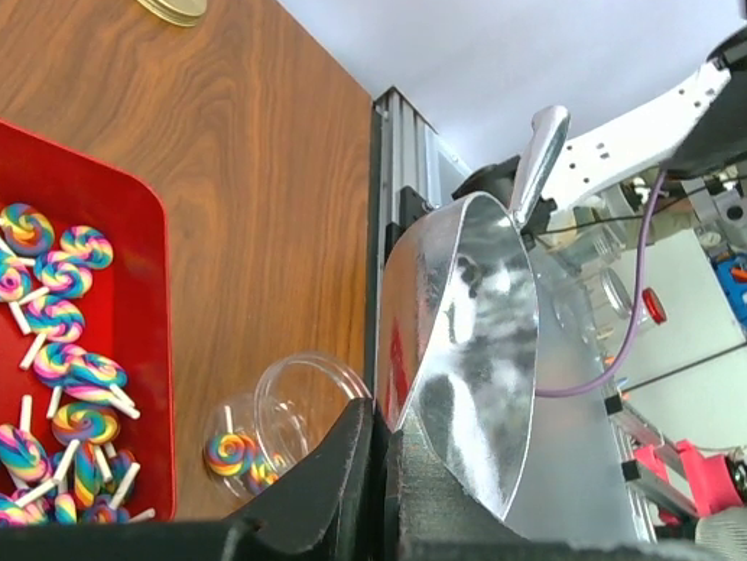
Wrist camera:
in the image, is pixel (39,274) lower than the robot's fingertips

No.

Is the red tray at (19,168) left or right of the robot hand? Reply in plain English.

Confirmed: left.

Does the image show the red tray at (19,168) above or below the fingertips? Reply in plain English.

The red tray at (19,168) appears above the fingertips in the image.

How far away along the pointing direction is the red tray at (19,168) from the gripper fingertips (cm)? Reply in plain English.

The red tray at (19,168) is 14.9 cm ahead.

